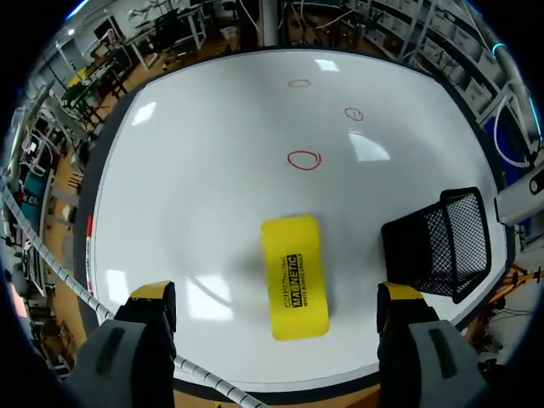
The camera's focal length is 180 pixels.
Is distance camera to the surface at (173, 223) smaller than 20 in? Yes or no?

yes

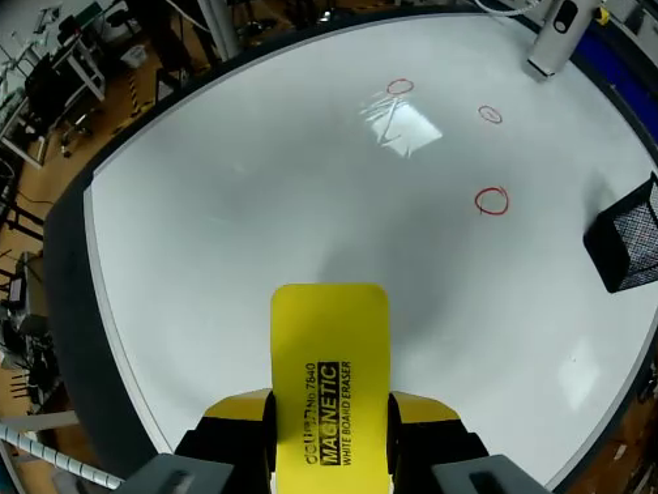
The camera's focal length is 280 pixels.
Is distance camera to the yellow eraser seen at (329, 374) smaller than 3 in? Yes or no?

no

